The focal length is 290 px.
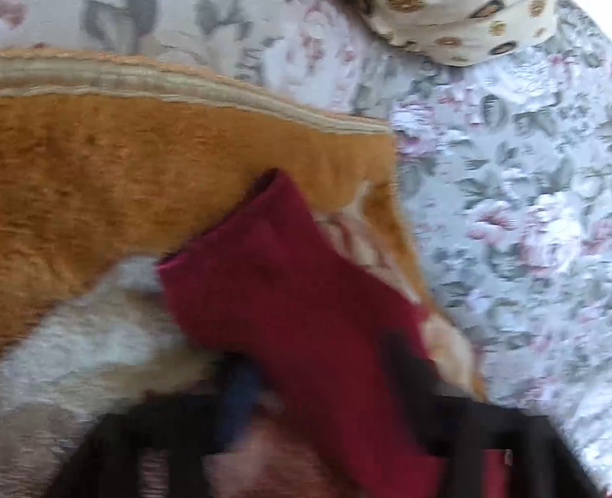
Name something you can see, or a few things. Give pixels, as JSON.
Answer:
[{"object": "sleeve", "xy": [299, 295]}]

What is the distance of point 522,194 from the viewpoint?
0.307 m

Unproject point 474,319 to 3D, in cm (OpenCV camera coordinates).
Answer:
(22.9, 9.4, 34.7)

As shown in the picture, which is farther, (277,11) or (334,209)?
(334,209)

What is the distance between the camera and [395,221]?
0.331 metres

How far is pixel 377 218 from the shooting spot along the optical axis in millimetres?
318

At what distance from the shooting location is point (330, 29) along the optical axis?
7.19 inches

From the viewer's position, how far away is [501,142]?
300 millimetres

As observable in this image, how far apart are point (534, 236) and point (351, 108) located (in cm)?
29.3

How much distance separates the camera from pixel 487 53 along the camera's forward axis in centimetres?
22.3

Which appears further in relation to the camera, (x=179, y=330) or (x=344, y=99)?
(x=344, y=99)

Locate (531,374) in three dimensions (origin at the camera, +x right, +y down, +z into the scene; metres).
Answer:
(0.351, 0.192, 0.330)

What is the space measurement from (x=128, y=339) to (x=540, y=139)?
0.467 m

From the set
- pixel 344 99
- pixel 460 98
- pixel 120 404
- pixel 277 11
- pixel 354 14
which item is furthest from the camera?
pixel 460 98

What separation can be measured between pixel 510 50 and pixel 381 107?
17.8 centimetres

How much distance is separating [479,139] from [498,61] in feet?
0.425

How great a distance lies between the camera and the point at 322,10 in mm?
162

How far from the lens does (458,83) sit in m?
0.293
